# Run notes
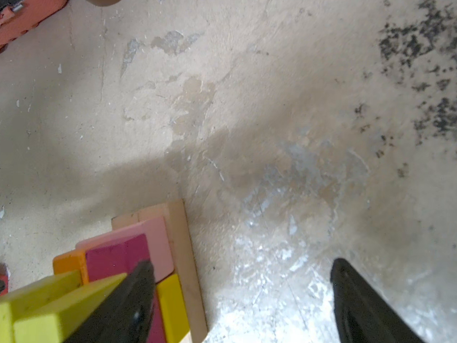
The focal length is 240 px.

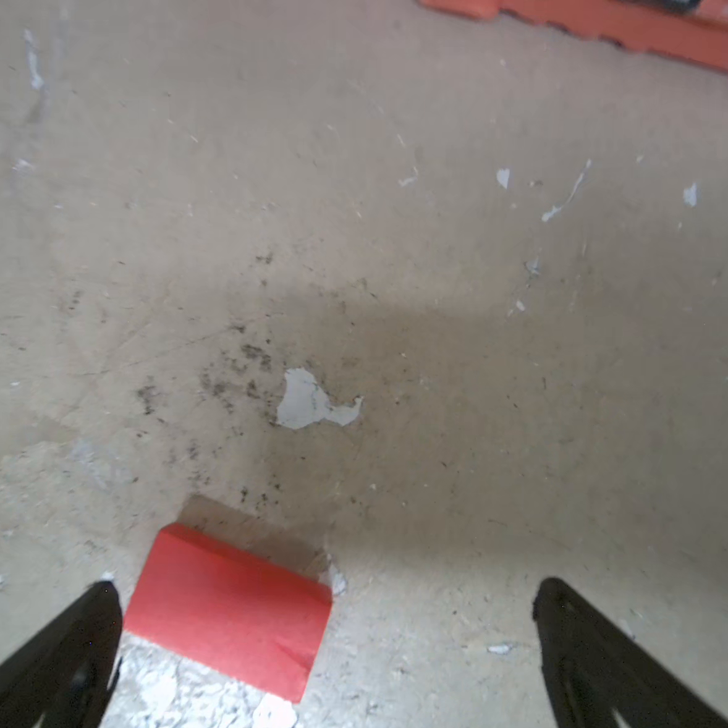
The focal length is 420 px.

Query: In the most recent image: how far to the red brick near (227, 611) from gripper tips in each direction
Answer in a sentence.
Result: Shift 29 mm left, 34 mm down and 23 mm forward.
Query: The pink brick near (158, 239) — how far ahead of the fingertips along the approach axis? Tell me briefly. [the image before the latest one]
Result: 33 mm ahead.
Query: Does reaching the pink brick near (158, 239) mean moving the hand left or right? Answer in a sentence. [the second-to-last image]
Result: It's left for the pink brick near (158, 239).
